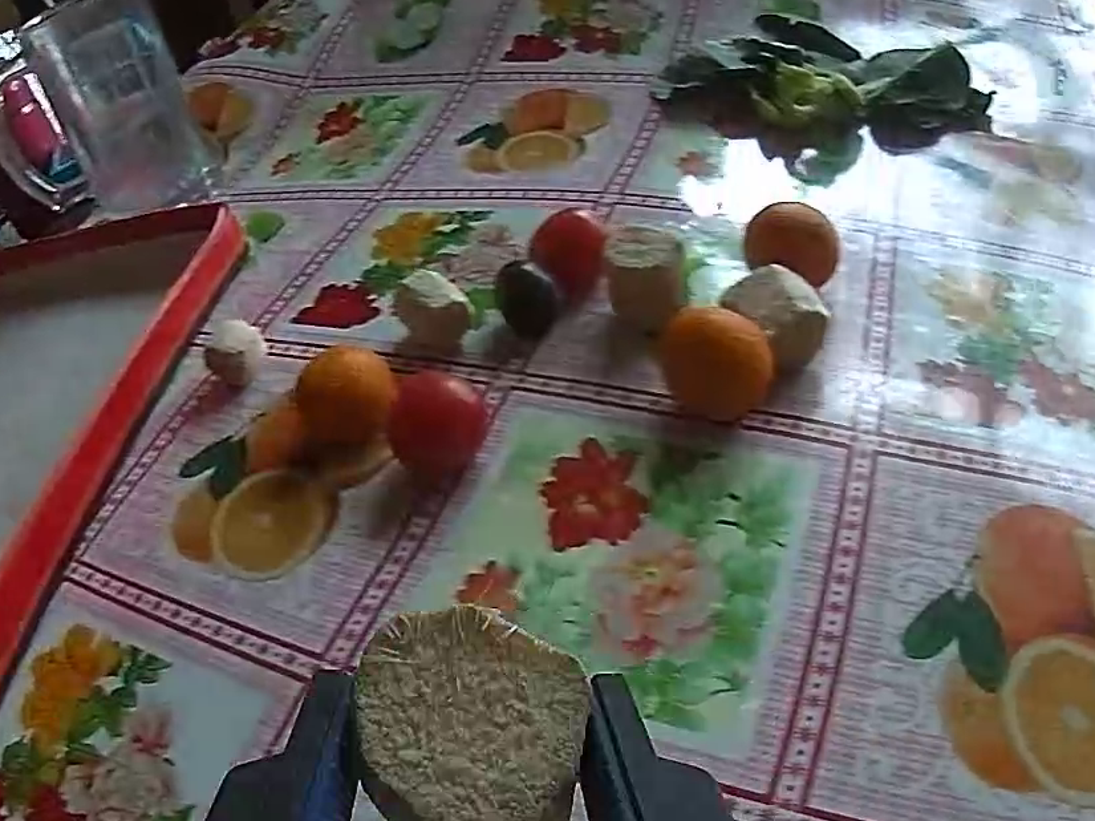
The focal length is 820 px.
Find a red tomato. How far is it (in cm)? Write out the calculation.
Pixel: (438, 417)
Opposite edges: (424, 476), (449, 375)
Span in pixels = √((449 − 424)² + (476 − 375)²) = 104 px
True span ≈ 3.2 cm
Distance from the camera = focal length × true span ÷ span in pixels = 820 × 3.2 ÷ 104 = 25.2 cm
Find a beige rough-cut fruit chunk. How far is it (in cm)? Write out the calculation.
Pixel: (467, 711)
Opposite edges: (357, 738), (582, 738)
Span in pixels = 582 − 357 = 225 px
True span ≈ 2.9 cm
Distance from the camera = focal length × true span ÷ span in pixels = 820 × 2.9 ÷ 225 = 10.6 cm
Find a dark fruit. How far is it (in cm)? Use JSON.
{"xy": [526, 291], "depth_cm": 28.7}
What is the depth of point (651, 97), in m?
0.40
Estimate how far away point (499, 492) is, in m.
0.25
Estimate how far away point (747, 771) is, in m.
0.17
